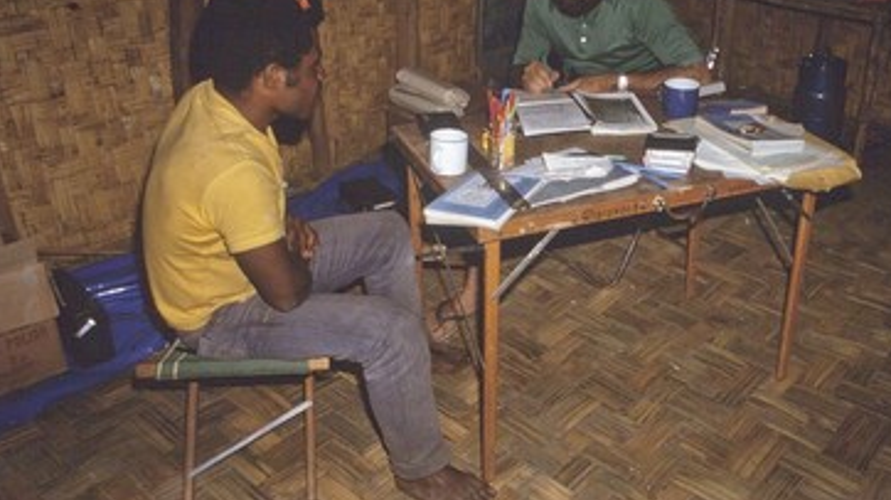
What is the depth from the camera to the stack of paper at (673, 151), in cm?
258.8
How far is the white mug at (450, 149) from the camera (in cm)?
253.1
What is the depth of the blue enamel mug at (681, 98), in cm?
297.5
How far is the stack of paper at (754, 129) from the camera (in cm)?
286.7
